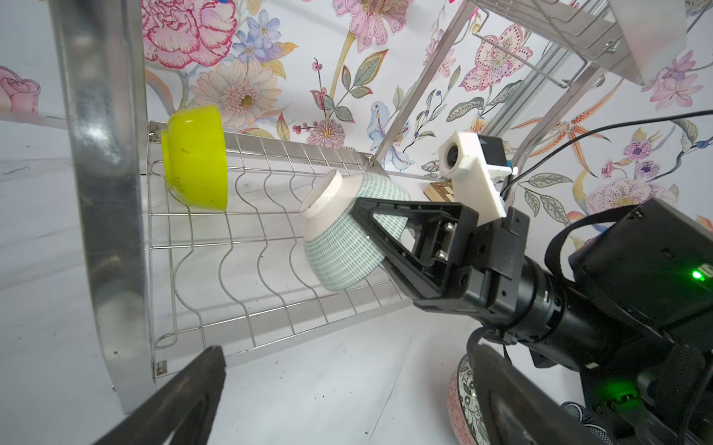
Which object, the pale aqua bowl seen at (340, 247) or the spot at pixel (305, 403), has more distance to the camera?
Answer: spot at pixel (305, 403)
Is the distance from the camera to the spot at pixel (277, 14) smaller than the distance from the camera to the spot at pixel (609, 328)?
Answer: No.
Measure how much further back the spot at pixel (335, 376) is relative to the spot at pixel (121, 43). In cm, please. Leave out the unit.
Answer: 19.6
How far off is the spot at pixel (609, 328) from the pale aqua bowl seen at (340, 247)? In cm, please. Leave out the unit.
Answer: 19.4
which one closer to camera, the spot at pixel (451, 268) or the spot at pixel (195, 342)?
Answer: spot at pixel (451, 268)
